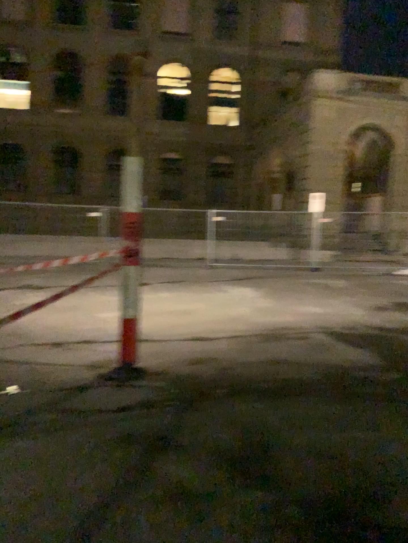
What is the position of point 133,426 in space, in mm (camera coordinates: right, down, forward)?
(-469, 1091, 3068)

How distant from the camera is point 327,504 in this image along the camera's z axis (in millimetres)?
2238

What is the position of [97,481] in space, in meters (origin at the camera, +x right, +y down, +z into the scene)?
(-0.56, 1.15, 2.41)

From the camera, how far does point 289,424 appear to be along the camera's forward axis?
10.3 ft

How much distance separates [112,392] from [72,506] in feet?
4.95

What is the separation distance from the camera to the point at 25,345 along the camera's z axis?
190 inches

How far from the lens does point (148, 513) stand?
215 cm

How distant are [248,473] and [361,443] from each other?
83 cm

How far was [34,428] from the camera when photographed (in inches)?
119

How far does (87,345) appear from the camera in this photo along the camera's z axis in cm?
497

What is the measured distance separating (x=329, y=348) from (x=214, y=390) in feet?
5.72

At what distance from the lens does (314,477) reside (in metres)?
2.47

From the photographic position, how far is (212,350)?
4.96 m

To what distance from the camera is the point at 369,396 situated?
12.1 ft

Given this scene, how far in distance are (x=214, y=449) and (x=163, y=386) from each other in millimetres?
1191

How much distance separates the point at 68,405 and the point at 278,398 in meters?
1.63

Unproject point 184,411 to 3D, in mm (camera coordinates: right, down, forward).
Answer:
(-135, 1077, 3334)
